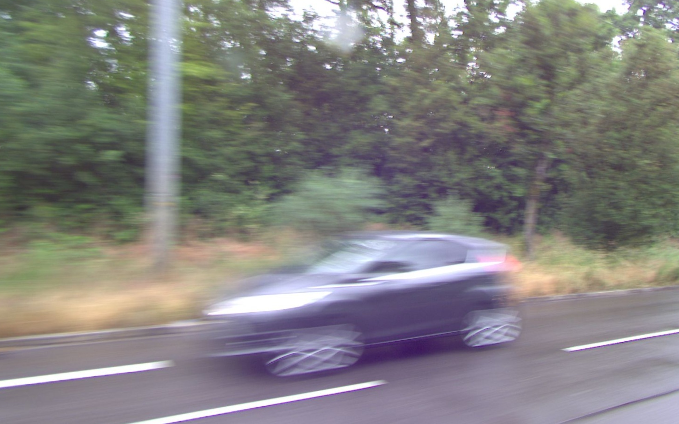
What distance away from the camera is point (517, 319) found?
236 inches

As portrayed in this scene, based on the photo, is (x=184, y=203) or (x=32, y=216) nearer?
(x=32, y=216)

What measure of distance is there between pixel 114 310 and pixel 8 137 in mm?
9350

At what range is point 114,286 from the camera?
310 inches

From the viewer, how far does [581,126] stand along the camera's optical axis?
1307 centimetres

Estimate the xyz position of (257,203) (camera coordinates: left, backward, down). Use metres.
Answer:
(2.60, -15.16, -0.25)

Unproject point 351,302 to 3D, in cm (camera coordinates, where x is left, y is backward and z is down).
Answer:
(-14, -484, 92)

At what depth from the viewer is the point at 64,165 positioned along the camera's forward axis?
13438 mm

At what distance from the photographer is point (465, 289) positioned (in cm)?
557

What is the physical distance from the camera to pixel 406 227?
1818 centimetres

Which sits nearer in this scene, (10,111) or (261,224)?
(10,111)

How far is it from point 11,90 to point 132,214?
4025 mm

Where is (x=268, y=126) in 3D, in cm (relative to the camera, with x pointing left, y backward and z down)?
(275, -1848, -320)

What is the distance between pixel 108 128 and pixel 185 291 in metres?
7.76

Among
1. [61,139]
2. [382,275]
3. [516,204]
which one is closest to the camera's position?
[382,275]

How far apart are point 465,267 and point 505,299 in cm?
83

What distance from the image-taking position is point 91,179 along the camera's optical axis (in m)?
13.2

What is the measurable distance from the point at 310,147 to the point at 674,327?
15.0m

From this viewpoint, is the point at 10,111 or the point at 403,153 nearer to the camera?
the point at 10,111

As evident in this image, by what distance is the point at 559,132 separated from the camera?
40.2 ft

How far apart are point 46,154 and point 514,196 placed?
18499 mm

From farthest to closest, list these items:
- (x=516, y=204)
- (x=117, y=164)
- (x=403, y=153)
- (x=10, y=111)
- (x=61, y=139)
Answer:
(x=516, y=204) > (x=403, y=153) > (x=117, y=164) > (x=61, y=139) > (x=10, y=111)

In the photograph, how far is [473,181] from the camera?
19059mm
